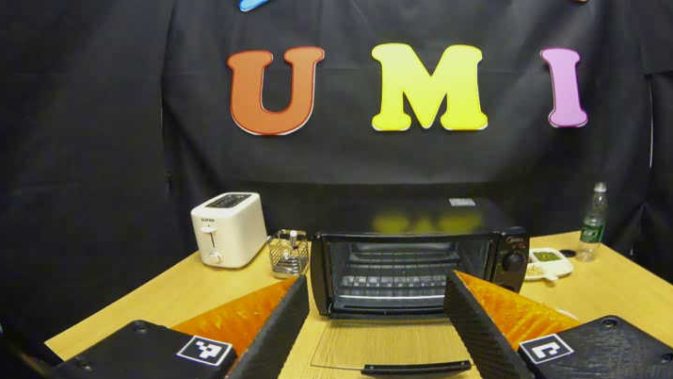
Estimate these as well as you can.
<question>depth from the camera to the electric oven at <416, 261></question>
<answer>about 23.2 in</answer>
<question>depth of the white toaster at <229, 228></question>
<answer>about 24.0 in</answer>
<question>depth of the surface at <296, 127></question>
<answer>about 33.2 in</answer>
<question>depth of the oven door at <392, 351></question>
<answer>about 15.2 in</answer>
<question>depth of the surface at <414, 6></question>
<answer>about 28.9 in</answer>
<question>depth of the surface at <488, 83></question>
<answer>about 28.8 in</answer>
